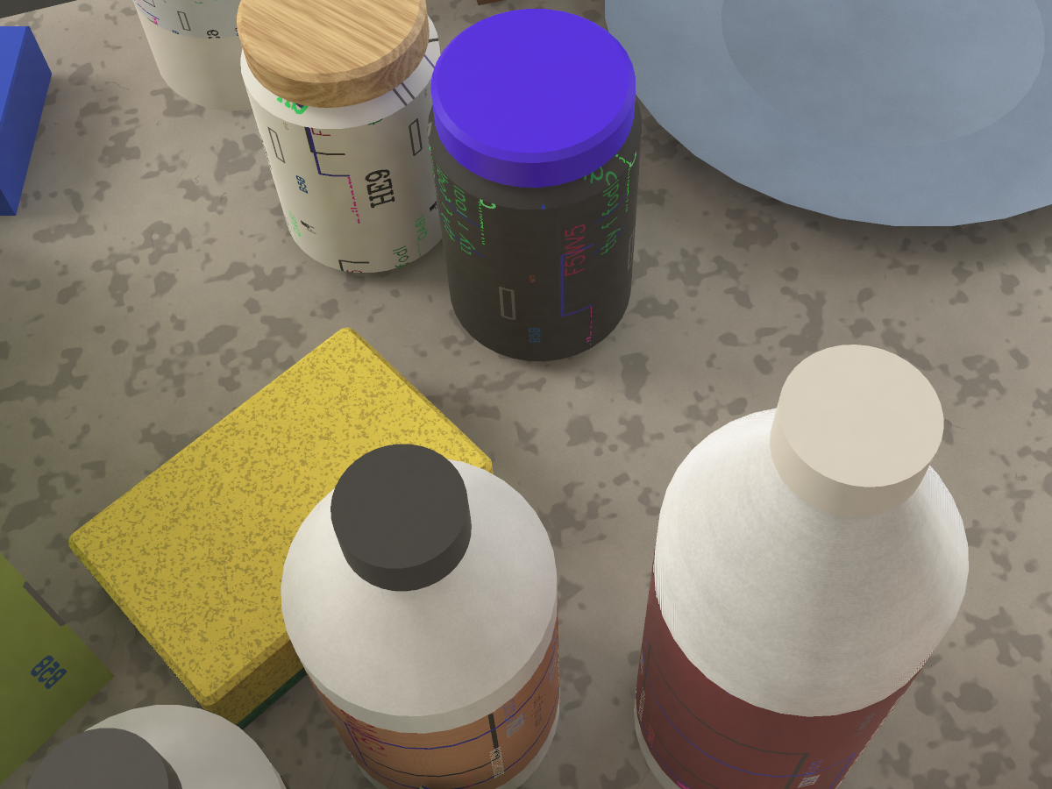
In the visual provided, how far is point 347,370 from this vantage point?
0.437 meters

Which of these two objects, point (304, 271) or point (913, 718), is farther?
point (304, 271)

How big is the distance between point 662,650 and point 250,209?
271 millimetres

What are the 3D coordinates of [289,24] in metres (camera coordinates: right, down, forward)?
(-0.074, -0.115, 0.419)

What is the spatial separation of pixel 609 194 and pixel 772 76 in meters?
0.165

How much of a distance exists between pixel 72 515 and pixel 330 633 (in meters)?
0.176

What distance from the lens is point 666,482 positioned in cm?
45.2

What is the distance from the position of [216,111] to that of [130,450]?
153 millimetres

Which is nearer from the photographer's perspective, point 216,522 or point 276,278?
point 216,522

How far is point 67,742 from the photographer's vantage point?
282mm

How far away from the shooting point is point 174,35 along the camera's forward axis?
1.670 feet

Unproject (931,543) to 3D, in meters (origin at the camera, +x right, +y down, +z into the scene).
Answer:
(0.083, 0.030, 0.274)

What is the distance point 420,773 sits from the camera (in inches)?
14.17

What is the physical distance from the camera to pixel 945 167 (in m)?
0.503

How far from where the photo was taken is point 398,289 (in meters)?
0.494

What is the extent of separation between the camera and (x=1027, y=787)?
399mm

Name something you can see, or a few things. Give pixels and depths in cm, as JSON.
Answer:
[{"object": "bottle", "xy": [429, 621], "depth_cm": 30.4}, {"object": "sponge", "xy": [245, 517], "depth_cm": 41.2}]
